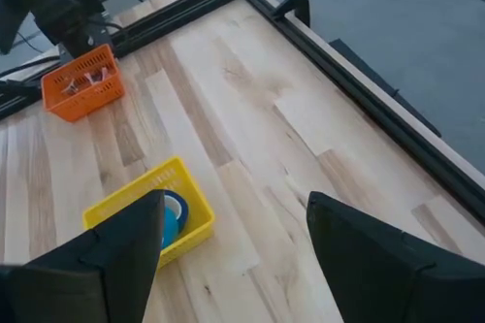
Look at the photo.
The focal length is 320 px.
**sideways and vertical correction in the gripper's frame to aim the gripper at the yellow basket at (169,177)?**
It's 63 mm left and 134 mm down in the gripper's frame.

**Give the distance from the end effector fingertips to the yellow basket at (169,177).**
337 mm in a straight line.

